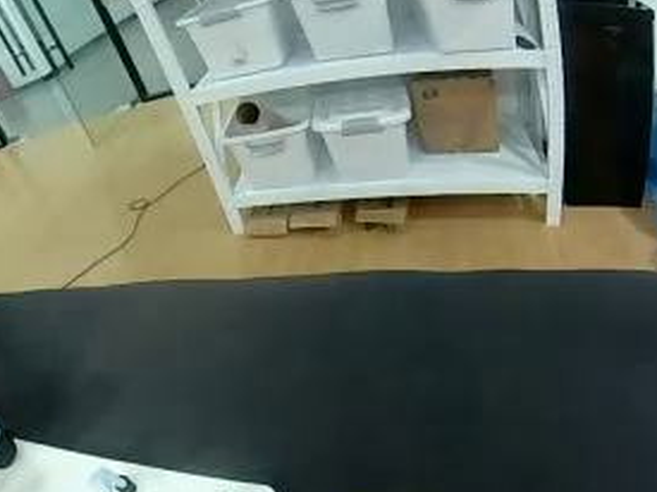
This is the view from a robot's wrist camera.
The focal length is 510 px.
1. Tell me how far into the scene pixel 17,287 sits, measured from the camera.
6.4ft.
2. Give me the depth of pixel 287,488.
0.9ft.
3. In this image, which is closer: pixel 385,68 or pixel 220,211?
Pixel 385,68.
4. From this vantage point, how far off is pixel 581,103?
4.6ft.
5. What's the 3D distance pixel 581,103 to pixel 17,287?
7.6ft.
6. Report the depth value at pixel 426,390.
1.0ft.
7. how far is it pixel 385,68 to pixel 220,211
3.2ft.
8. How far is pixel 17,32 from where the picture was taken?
10.5ft.
